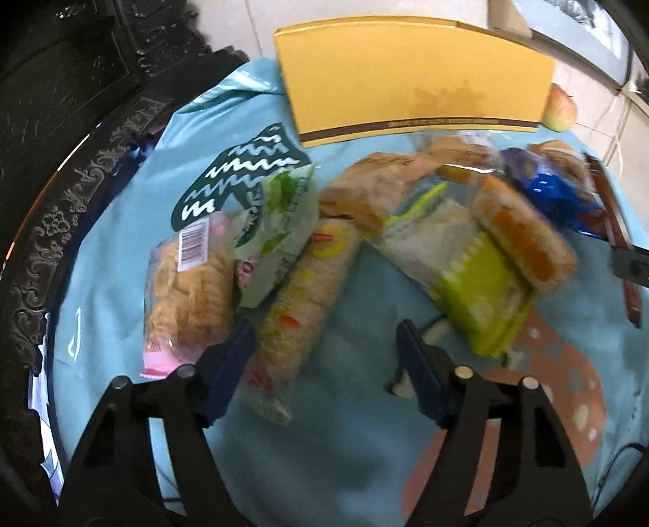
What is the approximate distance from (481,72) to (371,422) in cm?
30.4

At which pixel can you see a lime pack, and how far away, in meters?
(483, 296), 0.111 meters

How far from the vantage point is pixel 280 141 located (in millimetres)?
244

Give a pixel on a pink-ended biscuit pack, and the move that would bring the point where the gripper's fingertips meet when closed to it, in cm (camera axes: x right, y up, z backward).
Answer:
[187,292], offset (-7.4, 1.6, 0.9)

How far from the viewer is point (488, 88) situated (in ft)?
0.566

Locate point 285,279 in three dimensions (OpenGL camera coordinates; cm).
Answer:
(-2.0, -1.1, -13.2)

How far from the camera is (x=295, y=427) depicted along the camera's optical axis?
0.106 meters

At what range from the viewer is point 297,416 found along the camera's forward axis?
0.358 feet

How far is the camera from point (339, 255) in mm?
135

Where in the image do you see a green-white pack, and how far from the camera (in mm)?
(280,235), 130 mm

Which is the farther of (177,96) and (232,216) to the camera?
(177,96)

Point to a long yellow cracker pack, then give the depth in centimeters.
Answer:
(304, 300), 12.3 centimeters

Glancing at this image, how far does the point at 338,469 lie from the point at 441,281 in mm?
109

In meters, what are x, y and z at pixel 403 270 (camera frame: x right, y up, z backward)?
(0.044, -0.007, -0.132)

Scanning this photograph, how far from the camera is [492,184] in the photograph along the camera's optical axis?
0.123m

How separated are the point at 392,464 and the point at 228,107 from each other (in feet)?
1.518

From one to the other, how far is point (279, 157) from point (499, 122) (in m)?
0.263

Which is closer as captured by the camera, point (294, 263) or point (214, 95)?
point (294, 263)

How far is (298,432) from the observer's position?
0.104 meters

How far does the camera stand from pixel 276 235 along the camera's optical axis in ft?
0.430

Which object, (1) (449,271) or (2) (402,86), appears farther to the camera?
(2) (402,86)
